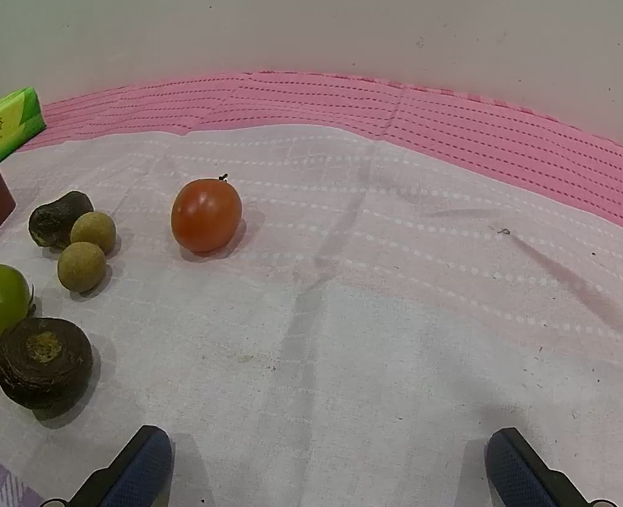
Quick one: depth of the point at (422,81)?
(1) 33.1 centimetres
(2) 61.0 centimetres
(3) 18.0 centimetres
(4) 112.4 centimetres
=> 1
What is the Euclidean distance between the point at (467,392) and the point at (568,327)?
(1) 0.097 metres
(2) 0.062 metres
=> 2
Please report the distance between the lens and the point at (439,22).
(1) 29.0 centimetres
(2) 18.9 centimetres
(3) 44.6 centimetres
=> 1
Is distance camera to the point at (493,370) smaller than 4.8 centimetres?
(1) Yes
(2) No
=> 2
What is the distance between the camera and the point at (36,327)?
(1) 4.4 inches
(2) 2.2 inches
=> 1
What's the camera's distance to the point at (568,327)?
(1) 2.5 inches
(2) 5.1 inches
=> 2
